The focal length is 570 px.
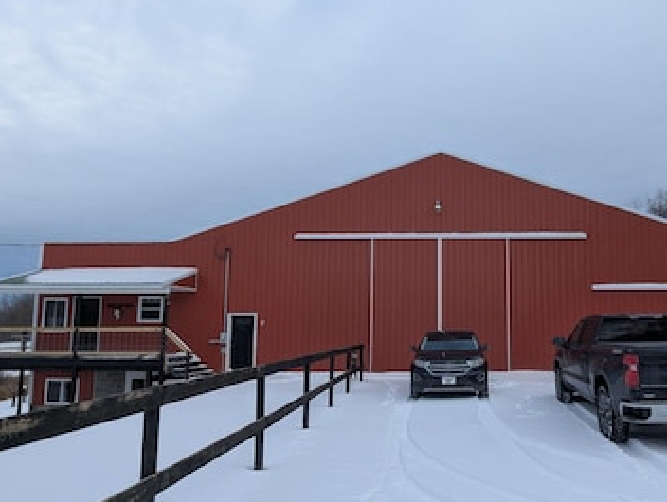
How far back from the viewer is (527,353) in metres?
17.2

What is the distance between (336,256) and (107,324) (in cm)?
842

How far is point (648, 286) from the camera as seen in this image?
16771mm

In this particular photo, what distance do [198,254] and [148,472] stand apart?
16.9 m

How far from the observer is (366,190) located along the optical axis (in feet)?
63.1

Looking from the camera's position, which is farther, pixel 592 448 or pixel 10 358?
pixel 10 358

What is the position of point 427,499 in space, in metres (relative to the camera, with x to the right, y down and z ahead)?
(0.82, 2.18, 4.84)

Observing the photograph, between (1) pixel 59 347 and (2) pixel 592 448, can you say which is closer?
(2) pixel 592 448

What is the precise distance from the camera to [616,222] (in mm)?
17319

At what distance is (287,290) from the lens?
63.2 ft

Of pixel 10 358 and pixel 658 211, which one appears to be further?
pixel 658 211

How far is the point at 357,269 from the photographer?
740 inches

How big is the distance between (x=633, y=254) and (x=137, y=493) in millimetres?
17360

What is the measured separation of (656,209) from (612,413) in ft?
146

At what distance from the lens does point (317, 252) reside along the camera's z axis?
1923cm

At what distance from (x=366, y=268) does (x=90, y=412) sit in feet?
51.9

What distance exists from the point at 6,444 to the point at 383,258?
54.2ft

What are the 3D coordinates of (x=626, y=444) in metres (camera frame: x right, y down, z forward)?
(3.84, 2.55, 6.86)

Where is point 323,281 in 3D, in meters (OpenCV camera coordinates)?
(-0.27, 1.00, 18.99)

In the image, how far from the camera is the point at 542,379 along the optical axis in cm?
1604

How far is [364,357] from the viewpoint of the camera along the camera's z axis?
720 inches

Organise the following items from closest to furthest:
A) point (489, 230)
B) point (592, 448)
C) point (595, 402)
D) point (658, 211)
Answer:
point (592, 448) < point (595, 402) < point (489, 230) < point (658, 211)

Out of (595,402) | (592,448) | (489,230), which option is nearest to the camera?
(592,448)
